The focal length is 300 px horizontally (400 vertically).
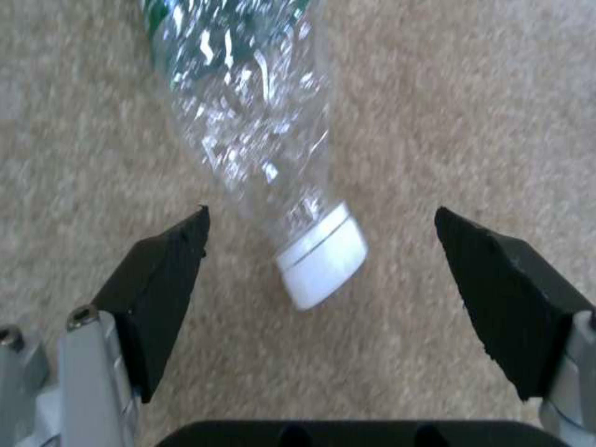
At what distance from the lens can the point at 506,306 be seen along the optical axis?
0.09 m

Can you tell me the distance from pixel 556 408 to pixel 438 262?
0.499 ft

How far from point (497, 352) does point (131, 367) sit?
10.8 cm

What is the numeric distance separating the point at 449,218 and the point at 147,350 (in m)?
0.11

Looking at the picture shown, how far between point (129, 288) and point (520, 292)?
10.9 cm

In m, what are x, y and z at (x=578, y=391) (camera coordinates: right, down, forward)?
(0.067, 0.030, 0.071)

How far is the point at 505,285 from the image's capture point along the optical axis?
0.297ft

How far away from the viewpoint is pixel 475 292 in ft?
0.34

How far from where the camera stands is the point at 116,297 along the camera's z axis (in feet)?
0.26

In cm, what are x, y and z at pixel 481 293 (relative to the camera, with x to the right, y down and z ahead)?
(6.2, 1.8, 10.1)

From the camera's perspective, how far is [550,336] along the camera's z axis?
0.08 m

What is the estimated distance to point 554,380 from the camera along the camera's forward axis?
77 millimetres

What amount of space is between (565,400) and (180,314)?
0.11 m

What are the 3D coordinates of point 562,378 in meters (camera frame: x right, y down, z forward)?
(0.066, 0.029, 0.075)

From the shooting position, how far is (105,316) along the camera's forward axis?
0.07 metres

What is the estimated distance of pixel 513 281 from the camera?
0.09m

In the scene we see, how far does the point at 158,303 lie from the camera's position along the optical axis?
8.8 centimetres
